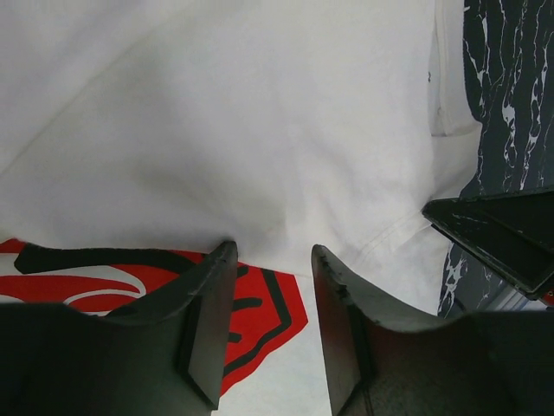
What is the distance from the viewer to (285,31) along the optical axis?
13.3cm

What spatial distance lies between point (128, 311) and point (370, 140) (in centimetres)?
15.6

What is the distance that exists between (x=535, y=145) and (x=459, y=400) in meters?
0.409

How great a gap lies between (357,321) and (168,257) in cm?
9.2

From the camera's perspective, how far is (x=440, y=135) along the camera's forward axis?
9.11 inches

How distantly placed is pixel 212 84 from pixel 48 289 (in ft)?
0.307

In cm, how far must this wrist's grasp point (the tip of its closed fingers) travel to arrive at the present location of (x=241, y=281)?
3.0

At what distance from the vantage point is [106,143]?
0.113 meters

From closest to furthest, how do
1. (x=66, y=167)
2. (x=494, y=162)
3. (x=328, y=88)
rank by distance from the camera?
1. (x=66, y=167)
2. (x=328, y=88)
3. (x=494, y=162)

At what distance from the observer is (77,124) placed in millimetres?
107

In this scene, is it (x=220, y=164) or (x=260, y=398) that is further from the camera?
(x=260, y=398)

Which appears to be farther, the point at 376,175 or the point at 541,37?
the point at 541,37

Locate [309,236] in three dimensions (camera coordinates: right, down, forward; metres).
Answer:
(0.017, 0.014, 0.185)

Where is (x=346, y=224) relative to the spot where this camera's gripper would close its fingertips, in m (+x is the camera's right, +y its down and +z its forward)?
(0.043, -0.011, 0.054)

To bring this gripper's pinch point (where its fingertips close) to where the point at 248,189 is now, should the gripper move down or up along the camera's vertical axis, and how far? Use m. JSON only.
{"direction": "up", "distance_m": 0.029}

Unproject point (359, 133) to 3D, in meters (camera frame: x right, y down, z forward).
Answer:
(0.044, -0.042, 0.182)

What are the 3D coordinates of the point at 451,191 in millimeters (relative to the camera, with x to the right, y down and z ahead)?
(134, -16, 260)

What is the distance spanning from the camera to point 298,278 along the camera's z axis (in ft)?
0.634

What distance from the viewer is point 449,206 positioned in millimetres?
227

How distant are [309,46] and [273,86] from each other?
25 millimetres

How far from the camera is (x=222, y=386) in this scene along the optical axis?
184 millimetres

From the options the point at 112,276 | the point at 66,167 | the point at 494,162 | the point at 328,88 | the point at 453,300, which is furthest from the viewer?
the point at 453,300

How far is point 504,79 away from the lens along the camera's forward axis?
268mm

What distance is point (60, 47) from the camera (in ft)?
0.311

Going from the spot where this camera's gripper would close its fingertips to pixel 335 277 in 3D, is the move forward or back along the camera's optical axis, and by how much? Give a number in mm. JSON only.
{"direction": "back", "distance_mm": 45}

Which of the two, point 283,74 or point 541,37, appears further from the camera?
point 541,37
